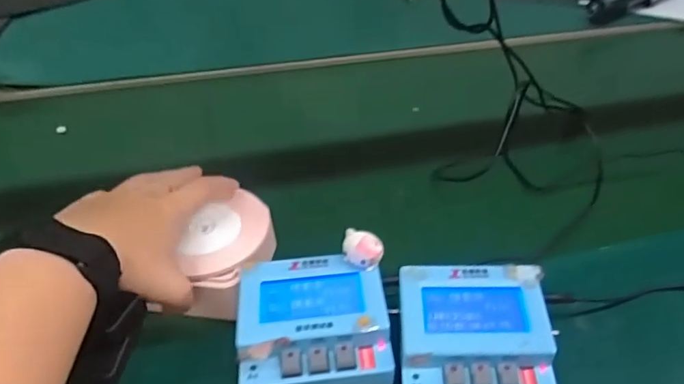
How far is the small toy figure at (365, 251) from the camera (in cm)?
38.2
